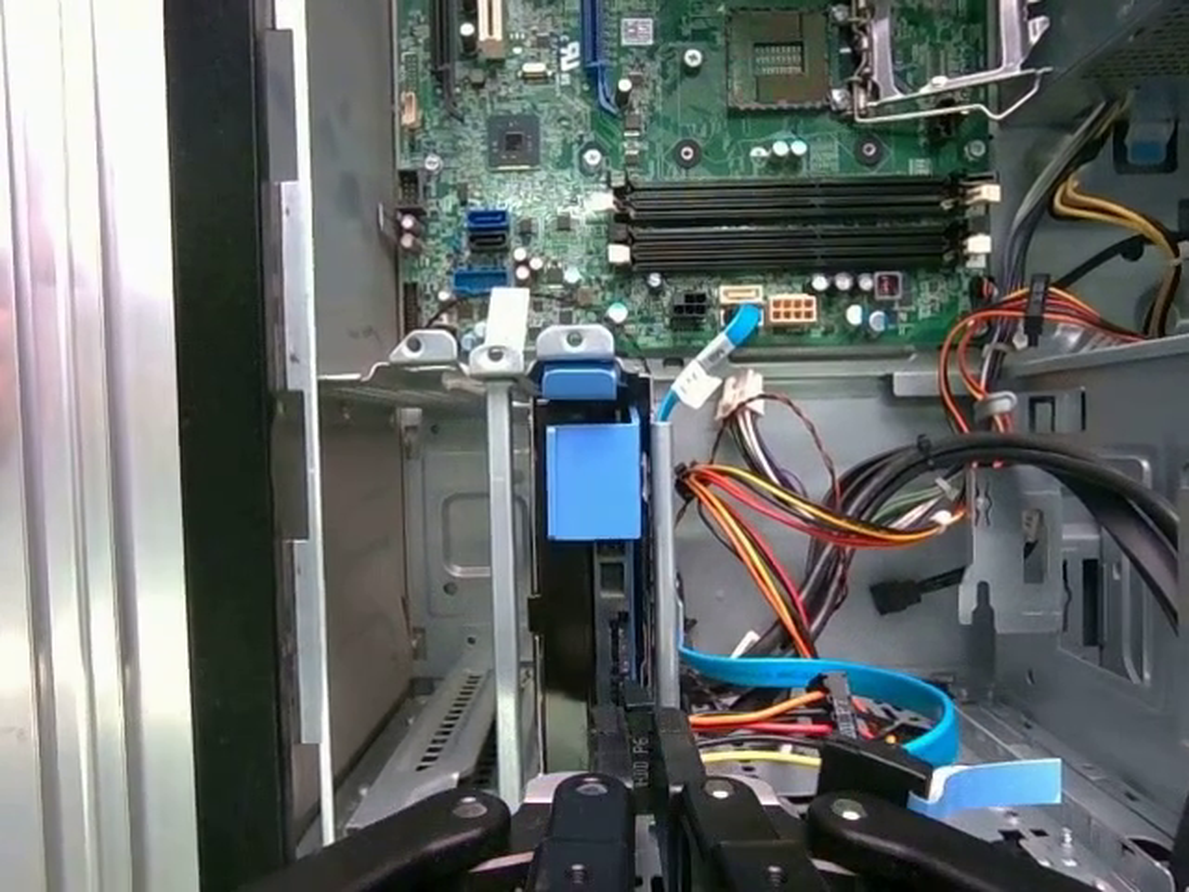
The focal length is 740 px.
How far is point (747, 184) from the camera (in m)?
0.296
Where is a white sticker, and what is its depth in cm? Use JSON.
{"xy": [634, 28], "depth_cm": 30.0}
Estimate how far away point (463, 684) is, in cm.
29.1
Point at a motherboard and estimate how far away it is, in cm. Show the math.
Position in the image: (658, 166)
Endpoints: (398, 177), (983, 177)
Span in pixels = 983 − 398 = 585 px
Actual span ≈ 23.4 cm
Distance = focal length × actual span / span in pixels = 740 × 23.4 / 585 = 29.6 cm
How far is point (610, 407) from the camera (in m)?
0.169
